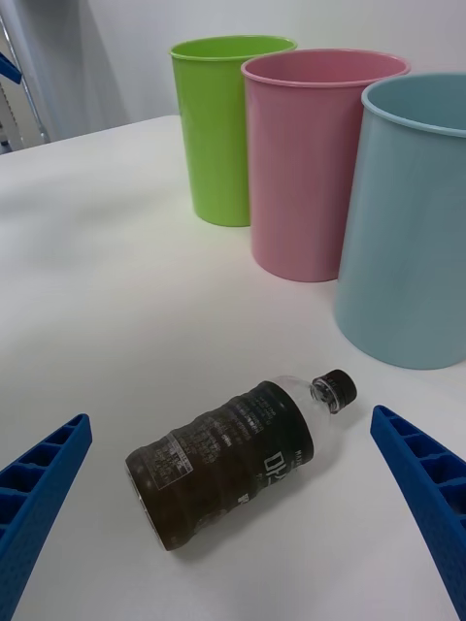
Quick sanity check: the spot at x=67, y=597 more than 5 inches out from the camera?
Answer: Yes.
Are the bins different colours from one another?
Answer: Yes, they are
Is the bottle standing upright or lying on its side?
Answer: Lying on its side
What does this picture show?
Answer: A bottle with a dark label lies on a white surface between blue gripper fingers, with green, pink and light blue bins behind it.
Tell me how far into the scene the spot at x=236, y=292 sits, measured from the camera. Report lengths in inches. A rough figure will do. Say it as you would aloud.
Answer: Nineteen inches.
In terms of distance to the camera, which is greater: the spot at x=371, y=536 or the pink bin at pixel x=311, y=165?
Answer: The pink bin at pixel x=311, y=165.
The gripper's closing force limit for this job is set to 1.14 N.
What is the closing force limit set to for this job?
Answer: 1.14 N
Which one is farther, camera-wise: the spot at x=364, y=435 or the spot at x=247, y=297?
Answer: The spot at x=247, y=297.
